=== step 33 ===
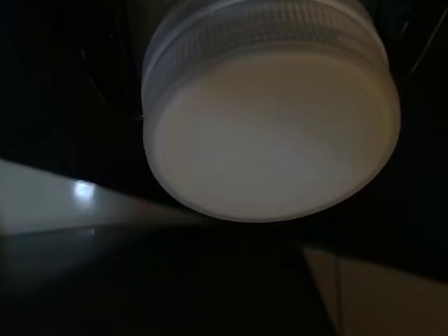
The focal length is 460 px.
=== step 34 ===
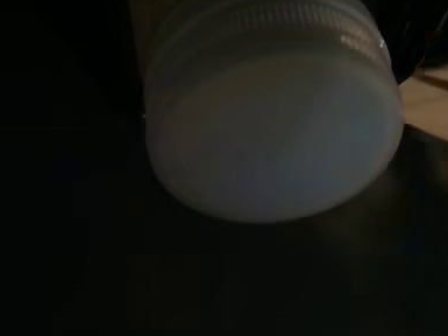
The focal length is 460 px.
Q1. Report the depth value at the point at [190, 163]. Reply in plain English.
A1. Looks like 65 millimetres.

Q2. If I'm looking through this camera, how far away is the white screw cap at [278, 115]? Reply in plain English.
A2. I'd estimate 63 millimetres.

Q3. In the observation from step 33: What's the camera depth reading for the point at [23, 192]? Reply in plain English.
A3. Approximately 570 millimetres.

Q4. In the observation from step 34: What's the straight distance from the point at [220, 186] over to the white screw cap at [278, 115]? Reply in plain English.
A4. Straight line: 13 millimetres.

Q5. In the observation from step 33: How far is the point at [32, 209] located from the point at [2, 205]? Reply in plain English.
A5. Just about 39 millimetres.

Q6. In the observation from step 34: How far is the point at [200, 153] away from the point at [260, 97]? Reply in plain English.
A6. The distance is about 11 millimetres.

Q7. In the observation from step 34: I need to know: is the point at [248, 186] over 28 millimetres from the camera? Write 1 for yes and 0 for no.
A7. 1

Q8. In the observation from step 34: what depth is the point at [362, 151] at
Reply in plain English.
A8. The camera is 65 millimetres from the point at [362, 151].

